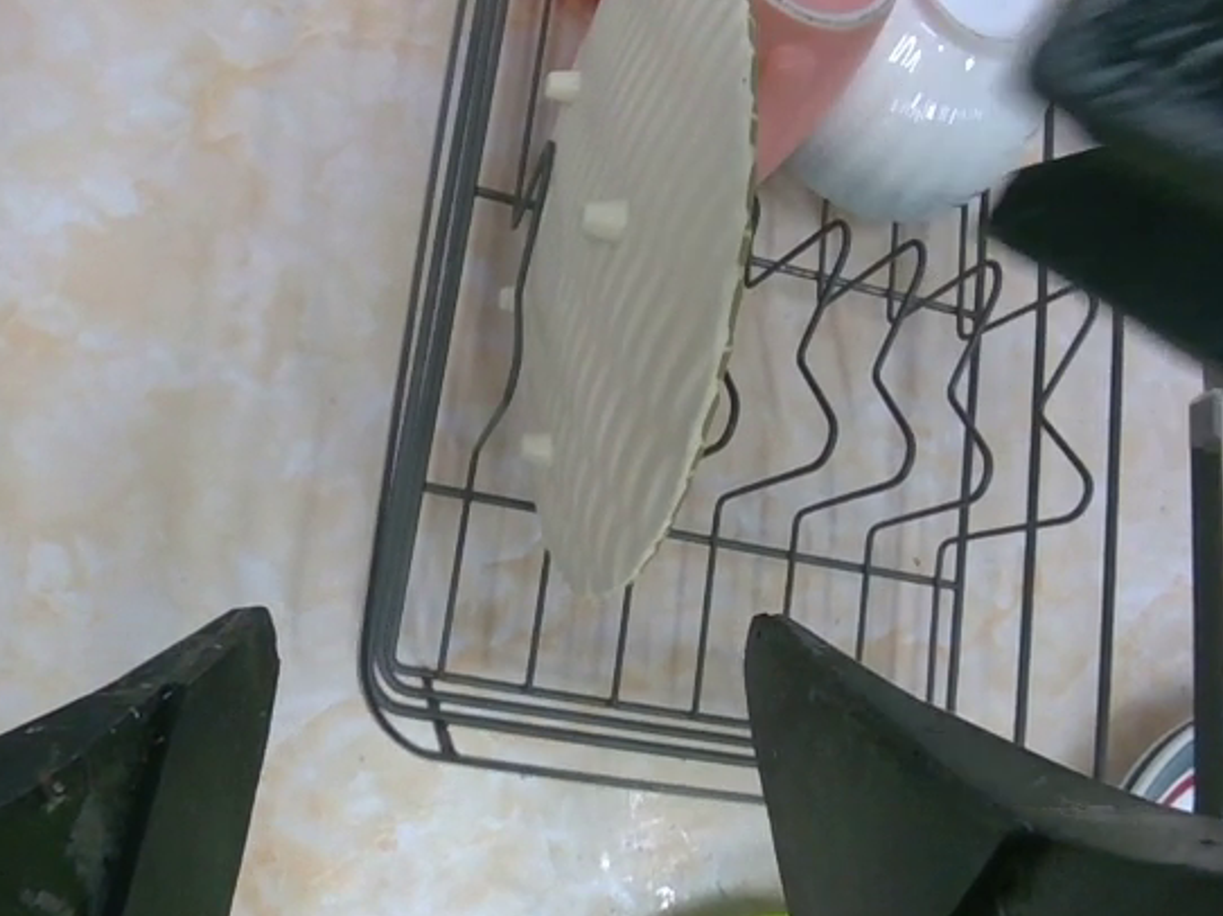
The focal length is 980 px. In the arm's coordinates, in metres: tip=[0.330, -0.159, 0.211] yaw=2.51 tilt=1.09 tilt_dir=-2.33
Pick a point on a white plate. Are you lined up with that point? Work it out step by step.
White plate: pixel (675, 147)
Going straight down, the gripper lands at: (368, 681)
Offset right in the picture: about 0.042 m
Offset up in the picture: about 0.104 m
Picture right, in the arm's axes = (cos(yaw), sin(yaw)) = (cos(2.51), sin(2.51)) = (-0.807, 0.590)
Picture up, in the arm's axes = (-sin(yaw), cos(yaw)) = (-0.590, -0.807)
Move = offset right * picture right + offset up * picture up = 0.042 * (-0.807, 0.590) + 0.104 * (-0.590, -0.807) = (-0.095, -0.059) m
New position = tip + move = (0.330, -0.159) + (-0.095, -0.059) = (0.235, -0.218) m
Length of the move = sqrt((-0.095)^2 + (-0.059)^2) = 0.112 m
Lined up (within 0.02 m)? 0.112 >= 0.02, so no
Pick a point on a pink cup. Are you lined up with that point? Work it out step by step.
Pink cup: pixel (808, 53)
Going straight down, the gripper lands at: (368, 681)
Offset right in the picture: about 0.101 m
Offset up in the picture: about 0.165 m
Picture right, in the arm's axes = (cos(yaw), sin(yaw)) = (cos(2.51), sin(2.51)) = (-0.807, 0.590)
Picture up, in the arm's axes = (-sin(yaw), cos(yaw)) = (-0.590, -0.807)
Move = offset right * picture right + offset up * picture up = 0.101 * (-0.807, 0.590) + 0.165 * (-0.590, -0.807) = (-0.179, -0.074) m
New position = tip + move = (0.330, -0.159) + (-0.179, -0.074) = (0.151, -0.233) m
Length of the move = sqrt((-0.179)^2 + (-0.074)^2) = 0.194 m
Lined up (within 0.02 m)? 0.194 >= 0.02, so no
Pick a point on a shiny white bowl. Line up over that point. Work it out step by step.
Shiny white bowl: pixel (921, 136)
Going straight down, the gripper lands at: (368, 681)
Offset right in the picture: about 0.176 m
Offset up in the picture: about 0.183 m
Picture right, in the arm's axes = (cos(yaw), sin(yaw)) = (cos(2.51), sin(2.51)) = (-0.807, 0.590)
Picture up, in the arm's axes = (-sin(yaw), cos(yaw)) = (-0.590, -0.807)
Move = offset right * picture right + offset up * picture up = 0.176 * (-0.807, 0.590) + 0.183 * (-0.590, -0.807) = (-0.250, -0.044) m
New position = tip + move = (0.330, -0.159) + (-0.250, -0.044) = (0.080, -0.203) m
Length of the move = sqrt((-0.250)^2 + (-0.044)^2) = 0.254 m
Lined up before the move (within 0.02 m)? 0.254 >= 0.02, so no
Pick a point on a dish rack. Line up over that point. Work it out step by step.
Dish rack: pixel (903, 501)
Going straight down, the gripper lands at: (368, 681)
Offset right in the picture: about 0.213 m
Offset up in the picture: about 0.073 m
Picture right, in the arm's axes = (cos(yaw), sin(yaw)) = (cos(2.51), sin(2.51)) = (-0.807, 0.590)
Picture up, in the arm's axes = (-sin(yaw), cos(yaw)) = (-0.590, -0.807)
Move = offset right * picture right + offset up * picture up = 0.213 * (-0.807, 0.590) + 0.073 * (-0.590, -0.807) = (-0.215, 0.067) m
New position = tip + move = (0.330, -0.159) + (-0.215, 0.067) = (0.115, -0.092) m
Length of the move = sqrt((-0.215)^2 + 0.067^2) = 0.225 m
Lined up before the move (within 0.02 m)? 0.225 >= 0.02, so no
